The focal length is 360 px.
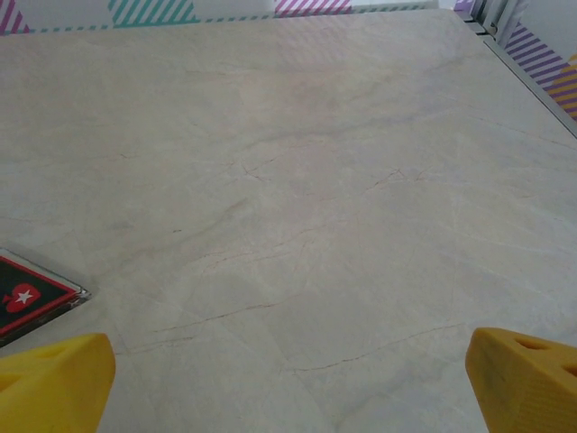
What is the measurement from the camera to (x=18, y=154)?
24.3 cm

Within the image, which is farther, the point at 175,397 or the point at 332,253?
the point at 332,253

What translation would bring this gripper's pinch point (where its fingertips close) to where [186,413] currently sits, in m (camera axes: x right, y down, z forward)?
(-0.043, 0.047, 0.054)

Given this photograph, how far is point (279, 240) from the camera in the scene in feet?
0.66

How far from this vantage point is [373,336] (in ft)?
0.55

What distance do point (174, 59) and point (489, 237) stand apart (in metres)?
0.29

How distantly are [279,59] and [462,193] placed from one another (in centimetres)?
20.1

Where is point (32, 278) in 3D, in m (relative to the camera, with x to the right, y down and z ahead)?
(-0.126, 0.030, 0.176)

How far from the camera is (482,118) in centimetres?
26.8

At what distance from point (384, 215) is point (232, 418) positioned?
134mm

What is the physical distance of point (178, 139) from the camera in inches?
9.94

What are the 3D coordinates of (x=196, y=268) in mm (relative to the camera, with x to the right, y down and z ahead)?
(-47, 27, 189)

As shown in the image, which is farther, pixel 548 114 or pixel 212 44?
pixel 212 44

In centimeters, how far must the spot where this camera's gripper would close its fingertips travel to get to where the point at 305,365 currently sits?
7.4

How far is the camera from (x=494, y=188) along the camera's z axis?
22.5 centimetres

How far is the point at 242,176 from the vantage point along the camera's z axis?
0.23 metres

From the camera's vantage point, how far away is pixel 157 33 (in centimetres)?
35.0

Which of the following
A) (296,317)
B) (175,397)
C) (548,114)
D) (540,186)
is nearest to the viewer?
(175,397)

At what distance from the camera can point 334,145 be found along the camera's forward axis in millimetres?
249

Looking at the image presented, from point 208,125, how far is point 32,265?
14.4 centimetres

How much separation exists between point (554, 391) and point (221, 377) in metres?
0.13

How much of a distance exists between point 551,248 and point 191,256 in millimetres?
201

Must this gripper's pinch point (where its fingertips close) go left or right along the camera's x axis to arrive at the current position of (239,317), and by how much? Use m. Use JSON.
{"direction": "left", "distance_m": 0.023}

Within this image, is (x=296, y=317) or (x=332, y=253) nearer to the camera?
(x=296, y=317)

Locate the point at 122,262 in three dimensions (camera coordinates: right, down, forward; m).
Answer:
(-0.088, 0.024, 0.190)

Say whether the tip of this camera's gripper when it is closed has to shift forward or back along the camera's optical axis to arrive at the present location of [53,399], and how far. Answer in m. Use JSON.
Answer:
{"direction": "back", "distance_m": 0.021}

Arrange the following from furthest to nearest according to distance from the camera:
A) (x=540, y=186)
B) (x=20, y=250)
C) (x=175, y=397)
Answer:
(x=540, y=186) > (x=20, y=250) > (x=175, y=397)
